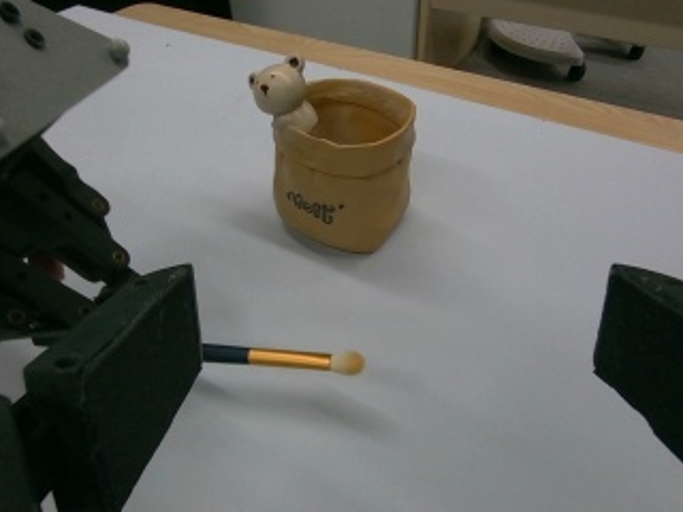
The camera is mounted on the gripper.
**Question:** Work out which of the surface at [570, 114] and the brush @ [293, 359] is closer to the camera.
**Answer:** brush @ [293, 359]

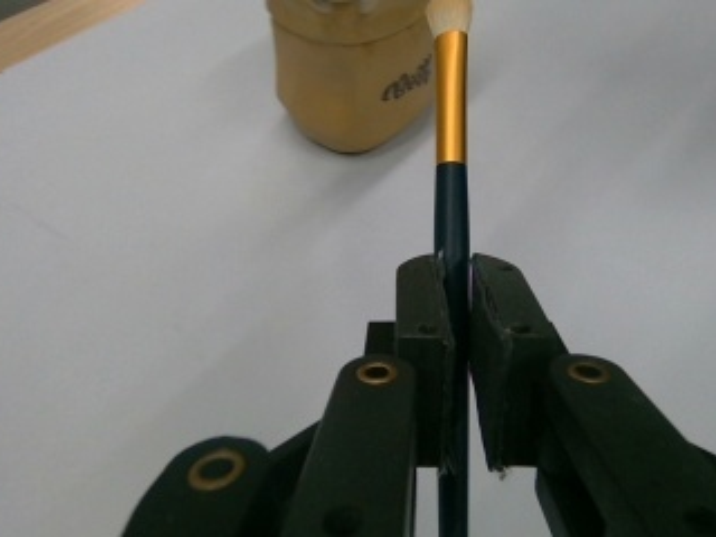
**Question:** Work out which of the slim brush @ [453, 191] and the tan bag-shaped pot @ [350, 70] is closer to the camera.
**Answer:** slim brush

